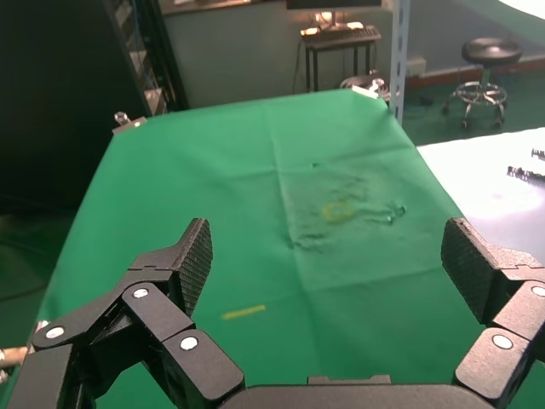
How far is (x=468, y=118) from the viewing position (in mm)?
2226

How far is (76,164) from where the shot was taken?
1787mm

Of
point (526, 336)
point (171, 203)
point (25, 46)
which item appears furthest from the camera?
point (25, 46)

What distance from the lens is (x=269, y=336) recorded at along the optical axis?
415 mm

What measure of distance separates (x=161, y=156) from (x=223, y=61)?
1718 millimetres

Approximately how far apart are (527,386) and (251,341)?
28.1 cm

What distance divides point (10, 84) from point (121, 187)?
1238mm

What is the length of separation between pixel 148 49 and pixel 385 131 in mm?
1729

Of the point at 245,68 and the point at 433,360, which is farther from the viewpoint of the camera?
the point at 245,68

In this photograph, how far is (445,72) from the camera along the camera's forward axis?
2518 millimetres

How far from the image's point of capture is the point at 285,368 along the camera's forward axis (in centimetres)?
38.6

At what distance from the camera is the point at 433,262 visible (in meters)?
0.457

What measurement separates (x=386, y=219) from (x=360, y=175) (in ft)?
0.349

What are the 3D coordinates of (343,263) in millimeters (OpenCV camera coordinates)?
(93, 77, 476)

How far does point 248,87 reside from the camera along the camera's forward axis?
2380mm

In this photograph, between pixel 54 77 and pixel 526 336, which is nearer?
pixel 526 336

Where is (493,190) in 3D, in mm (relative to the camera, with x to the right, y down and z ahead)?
(420, -27, 668)

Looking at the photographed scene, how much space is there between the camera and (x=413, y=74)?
2.511 m

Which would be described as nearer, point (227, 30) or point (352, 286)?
point (352, 286)

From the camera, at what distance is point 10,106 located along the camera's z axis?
1.597 m

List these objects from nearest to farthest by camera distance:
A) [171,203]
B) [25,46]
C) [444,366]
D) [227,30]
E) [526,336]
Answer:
[526,336] → [444,366] → [171,203] → [25,46] → [227,30]

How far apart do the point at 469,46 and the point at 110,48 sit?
1.858 m

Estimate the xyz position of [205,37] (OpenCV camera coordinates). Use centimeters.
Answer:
(-37.7, -95.5, 216.7)
